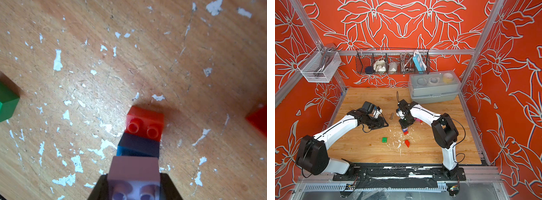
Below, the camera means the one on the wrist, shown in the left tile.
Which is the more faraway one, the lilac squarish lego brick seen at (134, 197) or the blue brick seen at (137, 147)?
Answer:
the blue brick
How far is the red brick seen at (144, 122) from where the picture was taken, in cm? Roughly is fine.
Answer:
about 12 cm
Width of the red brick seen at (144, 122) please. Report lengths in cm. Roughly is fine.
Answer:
about 3 cm
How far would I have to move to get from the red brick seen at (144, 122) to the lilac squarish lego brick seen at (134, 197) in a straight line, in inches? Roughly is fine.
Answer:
about 2 in
